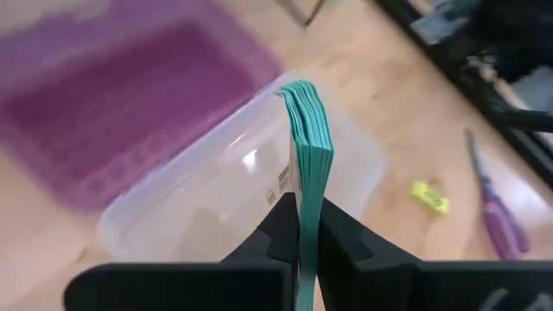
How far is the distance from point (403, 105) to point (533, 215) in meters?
0.250

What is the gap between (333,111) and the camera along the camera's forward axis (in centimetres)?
32.7

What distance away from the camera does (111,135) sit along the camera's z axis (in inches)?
8.23

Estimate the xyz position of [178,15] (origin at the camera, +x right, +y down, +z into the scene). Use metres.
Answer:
(-0.103, -0.147, 0.285)

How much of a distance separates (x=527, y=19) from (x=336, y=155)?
1.155 ft

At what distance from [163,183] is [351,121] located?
22.3 cm

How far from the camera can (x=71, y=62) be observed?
0.217 meters

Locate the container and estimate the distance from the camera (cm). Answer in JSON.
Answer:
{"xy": [216, 207], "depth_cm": 21.8}

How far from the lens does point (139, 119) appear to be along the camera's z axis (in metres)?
0.224

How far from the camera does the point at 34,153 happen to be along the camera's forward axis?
0.185 metres

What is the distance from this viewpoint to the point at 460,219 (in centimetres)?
33.5

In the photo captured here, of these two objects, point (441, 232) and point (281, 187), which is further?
point (441, 232)

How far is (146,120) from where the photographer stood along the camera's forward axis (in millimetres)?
226

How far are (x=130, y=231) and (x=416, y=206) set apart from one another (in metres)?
0.285

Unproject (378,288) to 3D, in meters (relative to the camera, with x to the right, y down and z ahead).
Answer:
(0.017, 0.022, 0.047)

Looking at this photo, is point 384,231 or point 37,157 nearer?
point 37,157

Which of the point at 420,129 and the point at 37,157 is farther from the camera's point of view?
the point at 420,129

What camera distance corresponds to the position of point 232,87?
27.7cm
